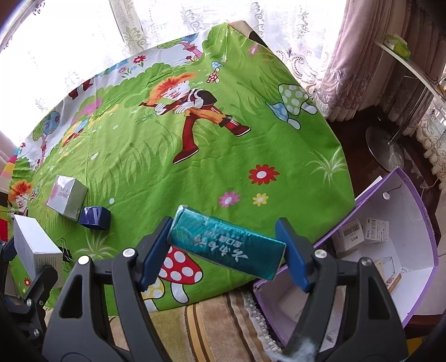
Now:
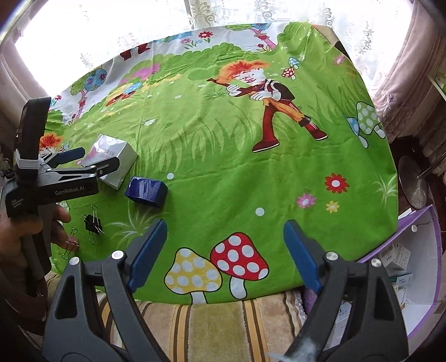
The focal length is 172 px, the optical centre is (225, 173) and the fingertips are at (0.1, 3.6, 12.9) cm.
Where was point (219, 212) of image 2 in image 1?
[150, 225]
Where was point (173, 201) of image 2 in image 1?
[116, 223]
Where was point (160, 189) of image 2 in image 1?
[102, 213]
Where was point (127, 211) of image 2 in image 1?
[86, 238]
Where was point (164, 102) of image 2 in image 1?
[105, 134]
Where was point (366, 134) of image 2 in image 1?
[295, 115]
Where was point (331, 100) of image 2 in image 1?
[252, 92]
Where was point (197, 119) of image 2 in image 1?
[129, 145]
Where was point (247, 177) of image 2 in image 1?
[170, 189]
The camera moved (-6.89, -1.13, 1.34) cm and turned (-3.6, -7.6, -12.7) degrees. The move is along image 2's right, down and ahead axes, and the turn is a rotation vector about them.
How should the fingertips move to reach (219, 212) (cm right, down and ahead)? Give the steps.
Match in image 1: (150, 225)
Lens distortion: too large to triangulate
Depth: about 18.9 cm
Right of the camera = (x - centre x) * depth / focal length = (219 - 225) * 18.9 / 172 = -0.7 cm
Down from the camera = (y - centre y) * depth / focal length = (212 - 173) * 18.9 / 172 = 4.3 cm
Offset = (right, down, depth) - fingertips = (-0.7, 4.3, 18.9) - (0.1, 3.6, 12.9) = (-0.8, 0.7, 6.0) cm
If I closed now, would that point be between the fingertips? no
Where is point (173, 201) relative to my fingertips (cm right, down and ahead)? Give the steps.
Match in image 1: (116, 223)
Lens distortion: too large to triangulate
Depth: about 20.1 cm
Right of the camera: about -6.4 cm
Down from the camera: about 3.5 cm
Offset = (right, down, depth) - fingertips = (-6.4, 3.5, 20.1) - (0.1, 3.6, 12.9) = (-6.5, -0.1, 7.2) cm
If I closed now, would that point be between the fingertips? no
